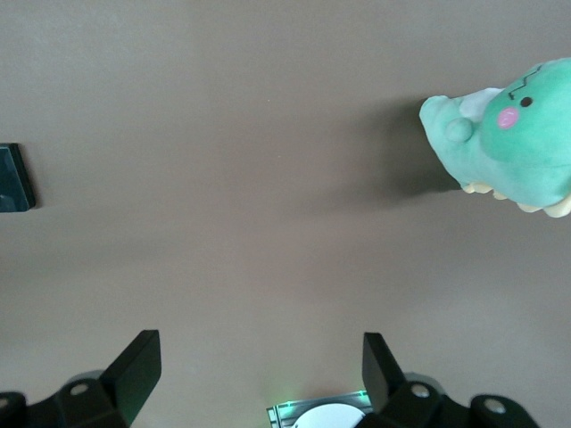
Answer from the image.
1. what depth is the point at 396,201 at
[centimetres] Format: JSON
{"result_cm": 47.4}
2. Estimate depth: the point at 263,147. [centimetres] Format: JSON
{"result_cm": 43.2}
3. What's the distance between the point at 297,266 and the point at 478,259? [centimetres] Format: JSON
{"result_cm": 27.7}
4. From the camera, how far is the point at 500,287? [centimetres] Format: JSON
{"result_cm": 54.7}
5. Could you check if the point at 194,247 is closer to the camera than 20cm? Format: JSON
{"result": false}
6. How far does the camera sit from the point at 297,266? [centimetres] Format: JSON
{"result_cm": 50.5}
